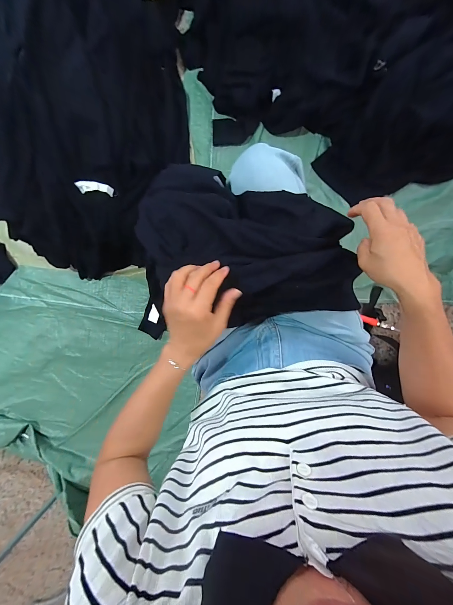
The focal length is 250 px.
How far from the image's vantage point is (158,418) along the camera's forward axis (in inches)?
15.22

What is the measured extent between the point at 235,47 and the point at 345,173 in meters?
0.472

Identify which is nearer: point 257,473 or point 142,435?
point 257,473

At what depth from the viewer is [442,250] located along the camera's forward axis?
2.391 feet

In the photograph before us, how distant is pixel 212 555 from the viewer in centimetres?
18.4

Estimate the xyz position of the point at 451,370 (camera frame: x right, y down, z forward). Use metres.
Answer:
(0.280, 0.084, 0.307)

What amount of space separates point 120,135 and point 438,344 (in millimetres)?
783

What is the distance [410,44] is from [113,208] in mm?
794

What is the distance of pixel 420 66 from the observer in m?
0.547

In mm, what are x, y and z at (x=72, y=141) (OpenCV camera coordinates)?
(-362, -378, 577)

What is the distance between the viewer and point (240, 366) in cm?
41.2

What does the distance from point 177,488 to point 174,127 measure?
2.900 ft

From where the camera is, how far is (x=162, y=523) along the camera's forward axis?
0.767ft

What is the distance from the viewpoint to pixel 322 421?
0.267 metres

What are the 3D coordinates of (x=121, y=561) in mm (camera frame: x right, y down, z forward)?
(-90, 222, 212)

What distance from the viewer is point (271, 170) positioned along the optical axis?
0.379 meters

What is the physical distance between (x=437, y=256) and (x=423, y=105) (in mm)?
394

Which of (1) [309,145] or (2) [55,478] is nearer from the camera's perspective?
(1) [309,145]

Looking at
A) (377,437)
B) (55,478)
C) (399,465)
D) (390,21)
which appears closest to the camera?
(399,465)

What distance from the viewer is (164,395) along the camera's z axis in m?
0.375

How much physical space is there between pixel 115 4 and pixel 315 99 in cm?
52.0

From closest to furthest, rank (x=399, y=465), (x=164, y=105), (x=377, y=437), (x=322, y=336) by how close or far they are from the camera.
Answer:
(x=399, y=465) → (x=377, y=437) → (x=322, y=336) → (x=164, y=105)
